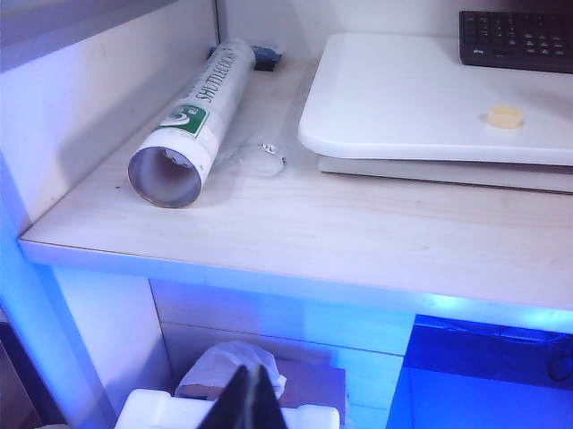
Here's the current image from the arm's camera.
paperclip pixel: not visible
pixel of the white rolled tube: (x=192, y=121)
